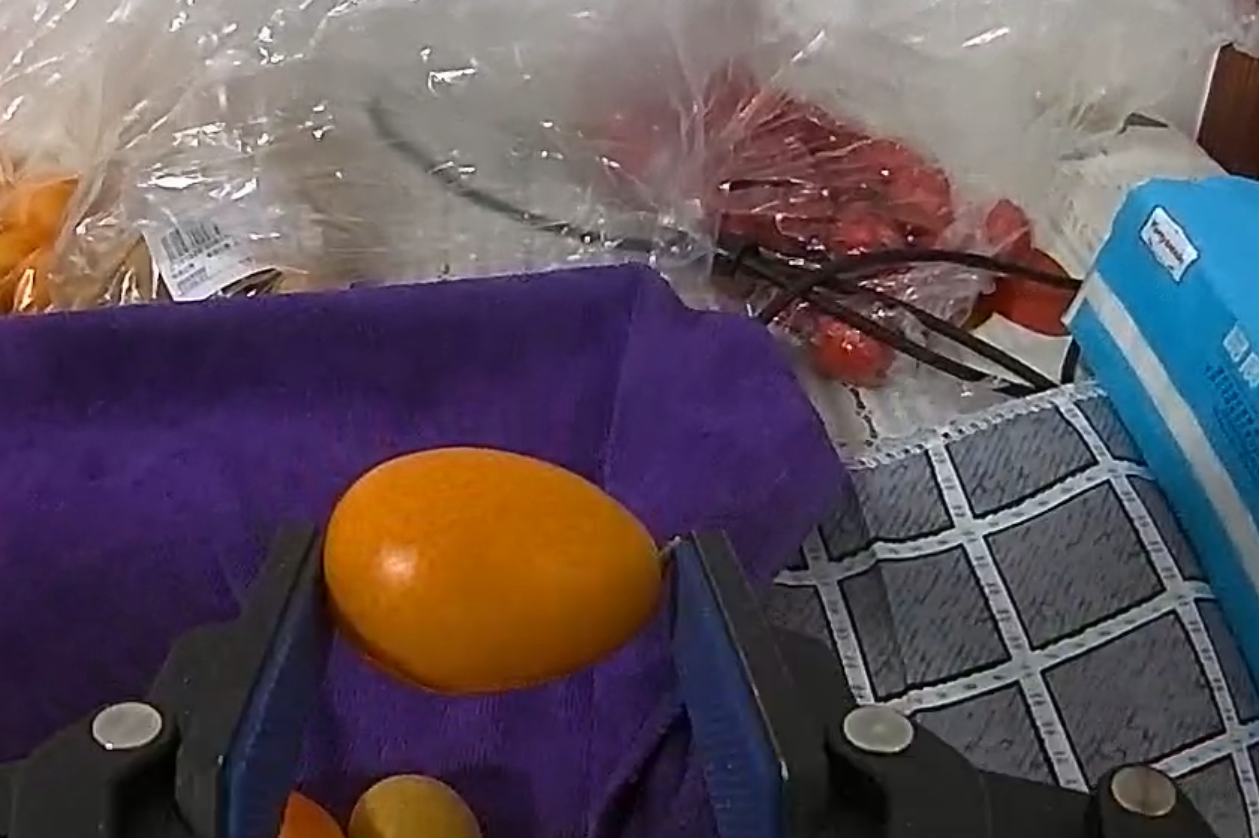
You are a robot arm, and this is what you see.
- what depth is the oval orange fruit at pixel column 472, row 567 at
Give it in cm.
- 10.2 cm
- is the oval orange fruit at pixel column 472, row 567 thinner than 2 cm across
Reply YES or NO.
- NO
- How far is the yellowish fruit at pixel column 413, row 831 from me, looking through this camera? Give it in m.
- 0.151 m
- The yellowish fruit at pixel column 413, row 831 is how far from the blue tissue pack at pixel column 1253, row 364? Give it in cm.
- 20.1 cm
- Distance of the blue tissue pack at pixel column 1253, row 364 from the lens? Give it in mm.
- 155 mm
